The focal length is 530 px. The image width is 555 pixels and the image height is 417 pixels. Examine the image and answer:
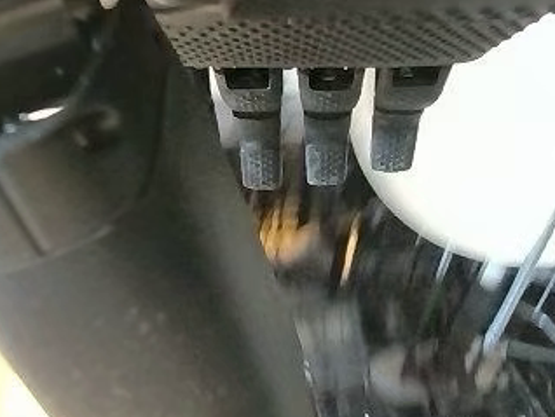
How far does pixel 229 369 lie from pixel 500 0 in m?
0.052

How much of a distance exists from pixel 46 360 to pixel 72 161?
2.4cm

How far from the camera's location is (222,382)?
0.204 feet

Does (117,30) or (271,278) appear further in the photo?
(271,278)

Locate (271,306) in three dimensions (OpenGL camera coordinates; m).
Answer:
(-0.001, -0.013, -0.070)

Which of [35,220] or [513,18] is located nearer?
[35,220]

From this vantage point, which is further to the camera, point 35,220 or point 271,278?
point 271,278

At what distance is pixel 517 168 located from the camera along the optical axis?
1.140ft

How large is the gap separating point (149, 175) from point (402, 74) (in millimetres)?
97

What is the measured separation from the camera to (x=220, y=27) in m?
0.072

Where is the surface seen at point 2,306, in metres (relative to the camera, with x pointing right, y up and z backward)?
(-0.028, -0.010, -0.053)

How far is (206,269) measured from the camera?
5.8 centimetres

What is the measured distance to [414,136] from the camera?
165 mm

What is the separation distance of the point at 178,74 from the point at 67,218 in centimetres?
2.0

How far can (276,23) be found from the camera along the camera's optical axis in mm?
70

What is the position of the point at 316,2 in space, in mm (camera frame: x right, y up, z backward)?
(4, 22, -62)

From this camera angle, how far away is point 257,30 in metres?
0.074

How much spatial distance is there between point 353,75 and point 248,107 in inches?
1.11

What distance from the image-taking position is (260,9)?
0.211 feet

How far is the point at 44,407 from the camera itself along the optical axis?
0.062 metres

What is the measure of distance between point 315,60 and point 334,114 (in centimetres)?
6.6
